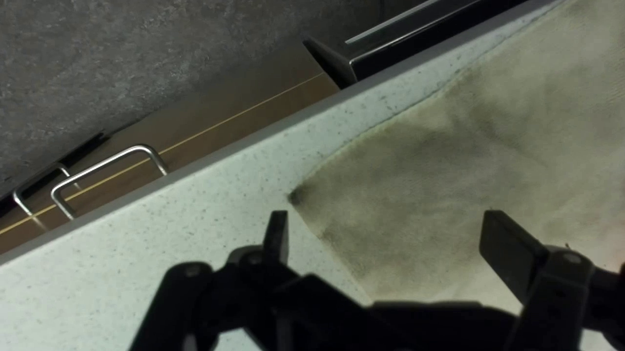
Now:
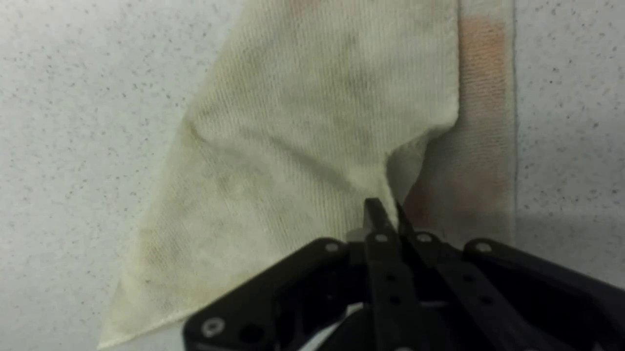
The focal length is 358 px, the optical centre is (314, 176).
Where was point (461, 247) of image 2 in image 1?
on the gripper
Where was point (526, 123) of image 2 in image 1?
out of view
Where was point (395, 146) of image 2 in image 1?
out of view
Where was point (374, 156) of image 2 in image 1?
out of view
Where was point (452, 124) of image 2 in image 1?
out of view
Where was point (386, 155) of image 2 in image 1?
out of view
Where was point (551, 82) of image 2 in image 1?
out of view
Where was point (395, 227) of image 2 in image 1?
on the gripper
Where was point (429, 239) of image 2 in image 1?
on the gripper
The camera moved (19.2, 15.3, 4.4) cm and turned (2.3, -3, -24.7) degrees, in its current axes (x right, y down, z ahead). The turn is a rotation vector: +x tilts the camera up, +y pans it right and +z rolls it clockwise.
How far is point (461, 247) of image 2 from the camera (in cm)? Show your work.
Match in image 1: it moves with the camera, so can't triangulate
Estimated depth ~ 20.1 cm
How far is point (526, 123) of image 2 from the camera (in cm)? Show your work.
Match in image 1: out of view, so can't triangulate
Estimated depth ~ 17.6 cm
